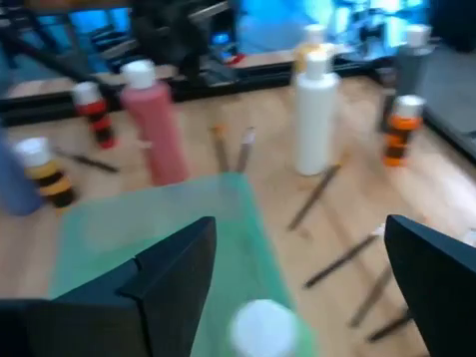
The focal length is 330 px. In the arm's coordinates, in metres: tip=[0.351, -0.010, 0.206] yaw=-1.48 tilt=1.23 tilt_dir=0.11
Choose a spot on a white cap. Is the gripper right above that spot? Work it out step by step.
White cap: pixel (264, 324)
Going straight down, the gripper lands: below the picture
Offset right in the picture ≈ -0.019 m
Offset up in the picture ≈ -0.006 m (as if seen from straight overhead; perspective puts the point's pixel above the landing spot)
Picture right, in the arm's axes = (cos(yaw), sin(yaw)) = (cos(-1.48), sin(-1.48)) = (0.091, -0.996)
Picture up, in the arm's axes = (-sin(yaw), cos(yaw)) = (0.996, 0.091)
Move = offset right × picture right + offset up × picture up = -0.019 × (0.091, -0.996) + (-0.006) × (0.996, 0.091) = (-0.008, 0.018) m
Goal = tip + move = (0.351, -0.010) + (-0.008, 0.018) = (0.343, 0.008) m
Length of the move = √((-0.008)² + 0.018²) = 0.01970 m
Lined up (within 0.02 m)? 0.01970 < 0.02, so yes
